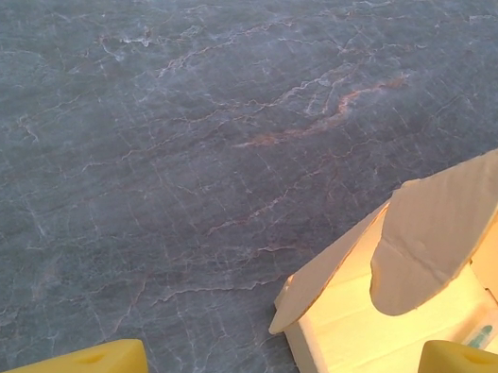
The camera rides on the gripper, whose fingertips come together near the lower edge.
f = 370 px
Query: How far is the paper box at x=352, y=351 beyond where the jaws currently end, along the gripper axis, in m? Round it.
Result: 0.10
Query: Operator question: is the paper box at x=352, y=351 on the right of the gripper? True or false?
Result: true
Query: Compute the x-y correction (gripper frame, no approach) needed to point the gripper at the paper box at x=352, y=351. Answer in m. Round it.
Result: right 0.04, down 0.09
